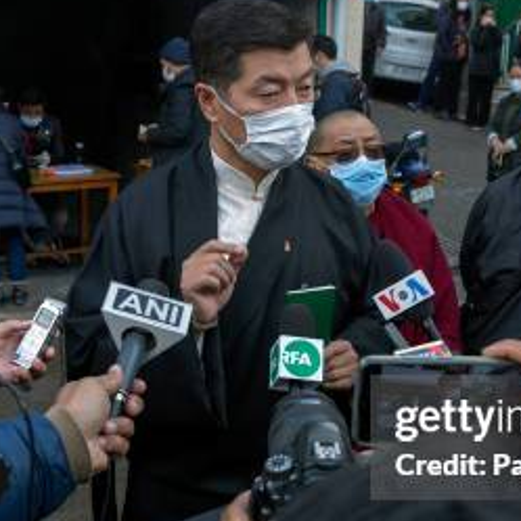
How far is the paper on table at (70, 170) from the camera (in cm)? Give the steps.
Edge pixels: (52, 171), (93, 168)
True size ≈ 30.3 cm
Size in the image = √((93 - 52)² + (171 - 168)²) = 41 px
Focal length ≈ 950 px
Depth = focal length · true size / size in the image = 950 · 30.3 / 41 = 702.1 cm
